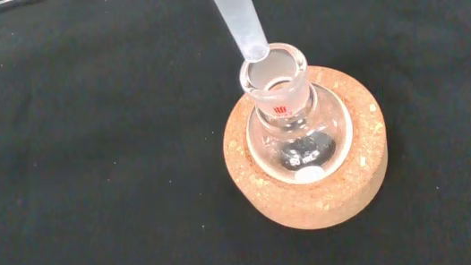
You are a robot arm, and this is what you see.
width of the round-bottom flask = 0.046 meters.
sensor-to-round-bottom flask distance = 0.240 meters.
